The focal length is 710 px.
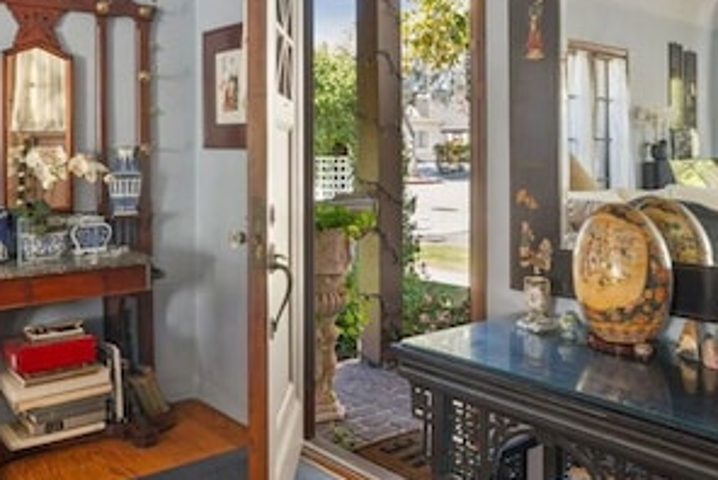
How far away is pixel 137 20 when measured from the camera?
327cm

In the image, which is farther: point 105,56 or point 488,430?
point 105,56

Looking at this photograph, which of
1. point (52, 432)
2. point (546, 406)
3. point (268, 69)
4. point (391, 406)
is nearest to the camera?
point (546, 406)

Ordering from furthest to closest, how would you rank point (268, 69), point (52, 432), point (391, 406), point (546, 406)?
point (391, 406) > point (52, 432) > point (268, 69) > point (546, 406)

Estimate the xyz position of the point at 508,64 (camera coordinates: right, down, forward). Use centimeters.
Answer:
(45, -54, 218)

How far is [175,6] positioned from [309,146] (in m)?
1.17

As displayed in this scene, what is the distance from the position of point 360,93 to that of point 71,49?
1588 mm

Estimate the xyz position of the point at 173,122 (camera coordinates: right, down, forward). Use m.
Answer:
(-0.94, -0.60, 3.48)

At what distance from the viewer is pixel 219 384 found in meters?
3.58

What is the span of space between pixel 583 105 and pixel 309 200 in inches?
50.0

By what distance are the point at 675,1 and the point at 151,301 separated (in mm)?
2627

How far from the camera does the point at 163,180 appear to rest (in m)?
3.49

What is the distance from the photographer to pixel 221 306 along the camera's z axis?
3519mm

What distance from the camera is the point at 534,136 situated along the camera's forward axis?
214 cm

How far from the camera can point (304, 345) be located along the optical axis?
10.1ft

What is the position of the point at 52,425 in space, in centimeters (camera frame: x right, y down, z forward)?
(-128, 76, 296)

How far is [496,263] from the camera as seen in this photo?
7.49 ft

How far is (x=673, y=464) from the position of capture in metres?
1.42

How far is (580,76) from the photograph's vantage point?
6.71ft

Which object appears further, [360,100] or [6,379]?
[360,100]

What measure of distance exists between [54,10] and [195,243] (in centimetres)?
132

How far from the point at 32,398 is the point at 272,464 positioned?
1.21m

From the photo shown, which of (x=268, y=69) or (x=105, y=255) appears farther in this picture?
(x=105, y=255)
